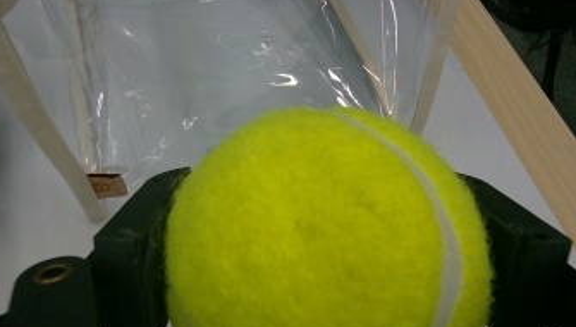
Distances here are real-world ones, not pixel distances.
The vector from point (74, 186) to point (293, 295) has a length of 18.7 cm.
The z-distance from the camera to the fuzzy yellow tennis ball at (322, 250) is 6.2 cm.
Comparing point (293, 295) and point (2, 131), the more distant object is point (2, 131).
